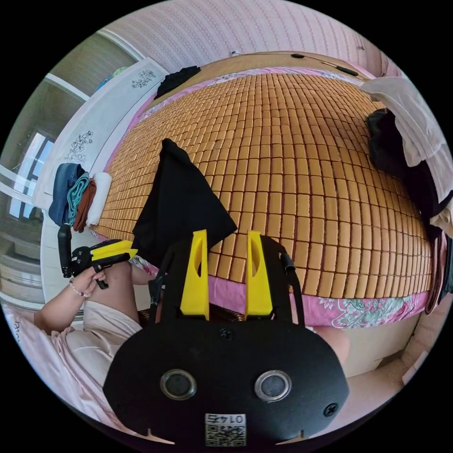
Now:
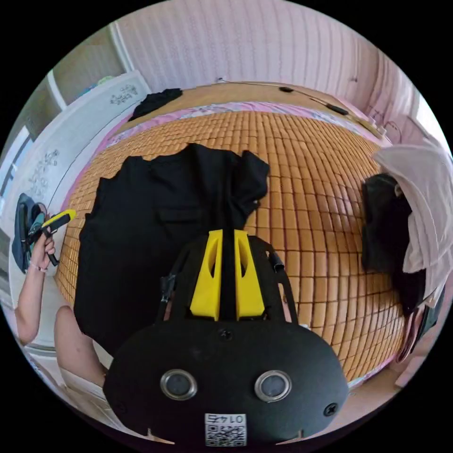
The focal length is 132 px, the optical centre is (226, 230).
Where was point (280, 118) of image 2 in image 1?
[292, 76]
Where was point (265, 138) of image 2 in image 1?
[282, 89]
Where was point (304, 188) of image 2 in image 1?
[314, 114]
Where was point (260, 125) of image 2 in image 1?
[276, 81]
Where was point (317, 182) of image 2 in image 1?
[324, 111]
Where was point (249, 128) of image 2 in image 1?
[268, 84]
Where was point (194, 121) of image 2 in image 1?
[220, 86]
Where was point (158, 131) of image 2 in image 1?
[190, 97]
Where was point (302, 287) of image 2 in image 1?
[321, 165]
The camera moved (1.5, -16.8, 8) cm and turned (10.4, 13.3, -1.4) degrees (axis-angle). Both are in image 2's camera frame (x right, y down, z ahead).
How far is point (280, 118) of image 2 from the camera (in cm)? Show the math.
Same point in image 1: (292, 76)
Lens distortion: too large to triangulate
Depth by eye: about 37.5 cm
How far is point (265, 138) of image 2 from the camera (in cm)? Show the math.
Same point in image 1: (282, 89)
Lens distortion: too large to triangulate
Depth by eye: about 32.2 cm
